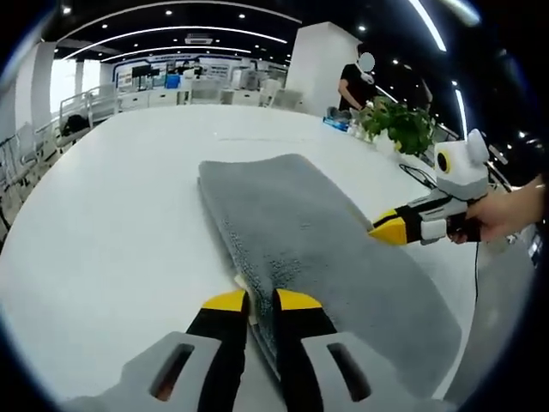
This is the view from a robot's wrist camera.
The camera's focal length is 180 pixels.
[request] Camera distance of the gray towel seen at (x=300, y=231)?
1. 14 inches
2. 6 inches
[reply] 2
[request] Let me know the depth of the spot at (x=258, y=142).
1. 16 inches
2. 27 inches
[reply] 1
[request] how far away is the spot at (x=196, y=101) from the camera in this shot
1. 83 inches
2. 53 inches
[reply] 1
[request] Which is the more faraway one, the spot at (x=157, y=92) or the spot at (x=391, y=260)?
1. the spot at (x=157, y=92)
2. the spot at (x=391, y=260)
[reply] 1
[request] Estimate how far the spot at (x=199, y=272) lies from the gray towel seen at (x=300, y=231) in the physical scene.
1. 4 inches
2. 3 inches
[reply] 1
